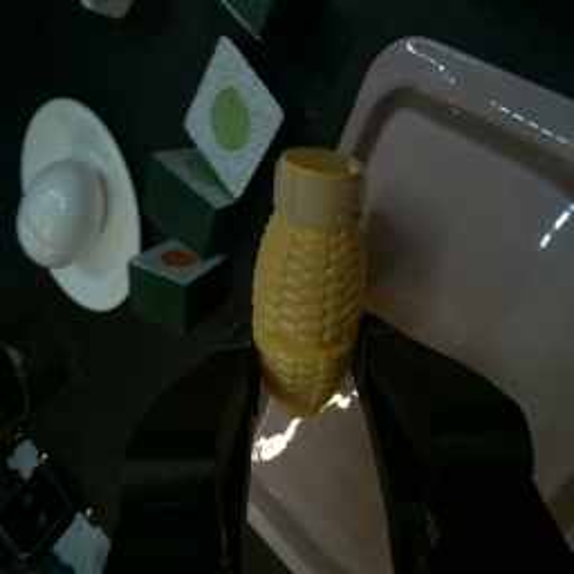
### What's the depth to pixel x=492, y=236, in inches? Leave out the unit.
5.5

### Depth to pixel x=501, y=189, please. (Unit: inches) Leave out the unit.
5.3

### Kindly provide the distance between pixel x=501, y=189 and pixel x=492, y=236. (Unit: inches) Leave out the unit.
0.6

